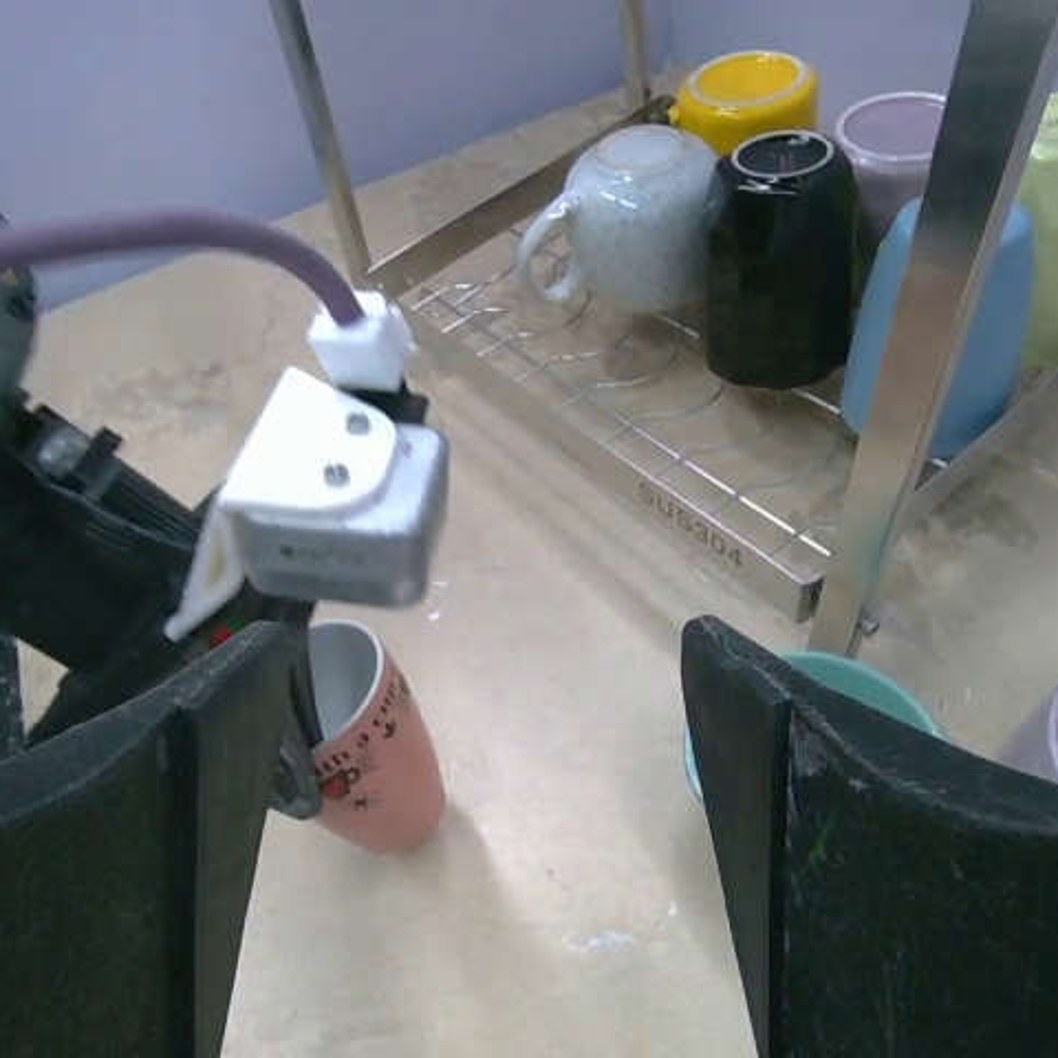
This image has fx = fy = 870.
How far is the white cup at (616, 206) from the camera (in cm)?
48.8
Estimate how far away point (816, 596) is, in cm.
36.9
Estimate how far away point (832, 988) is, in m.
0.085
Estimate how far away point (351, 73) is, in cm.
75.4
